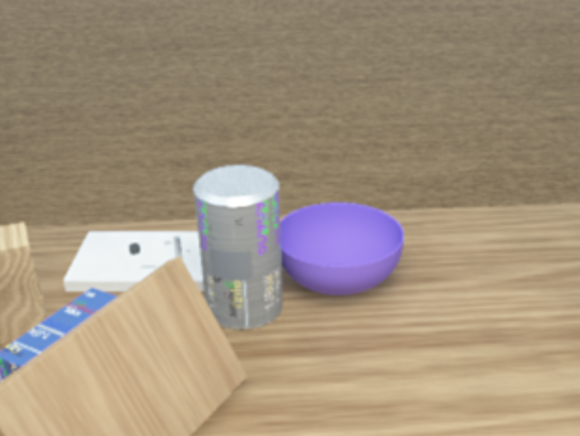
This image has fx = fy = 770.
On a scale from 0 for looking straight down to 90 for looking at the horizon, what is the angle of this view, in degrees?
62 deg
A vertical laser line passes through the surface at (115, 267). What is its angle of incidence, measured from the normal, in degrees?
0 deg
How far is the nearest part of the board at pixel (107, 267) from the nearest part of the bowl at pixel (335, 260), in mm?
68 millimetres
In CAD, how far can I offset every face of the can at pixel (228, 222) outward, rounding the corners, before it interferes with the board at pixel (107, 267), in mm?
15 millimetres
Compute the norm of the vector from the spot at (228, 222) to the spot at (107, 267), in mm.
176 millimetres
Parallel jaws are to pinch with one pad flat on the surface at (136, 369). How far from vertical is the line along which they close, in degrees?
61 deg
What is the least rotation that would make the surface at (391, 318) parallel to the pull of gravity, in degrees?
90 deg
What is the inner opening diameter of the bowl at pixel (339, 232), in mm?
111 millimetres
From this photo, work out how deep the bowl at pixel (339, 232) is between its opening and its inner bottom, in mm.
47 millimetres
